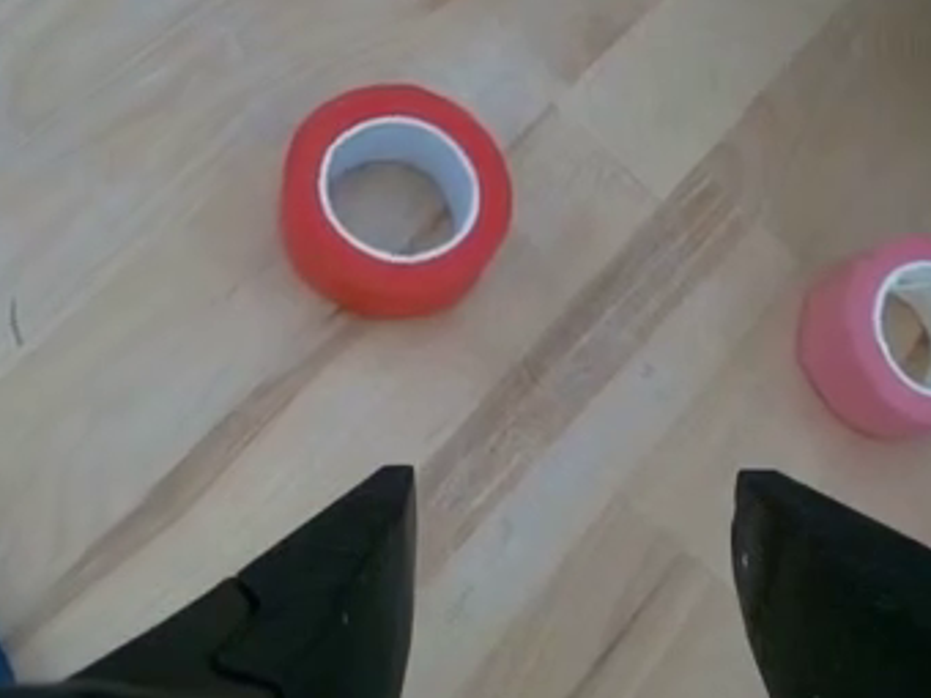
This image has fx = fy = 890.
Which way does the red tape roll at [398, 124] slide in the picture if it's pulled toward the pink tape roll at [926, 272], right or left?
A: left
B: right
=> B: right
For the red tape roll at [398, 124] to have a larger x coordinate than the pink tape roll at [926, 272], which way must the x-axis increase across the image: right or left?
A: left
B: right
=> A: left
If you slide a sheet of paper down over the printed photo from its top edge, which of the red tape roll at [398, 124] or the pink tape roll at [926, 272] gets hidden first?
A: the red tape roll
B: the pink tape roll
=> A: the red tape roll
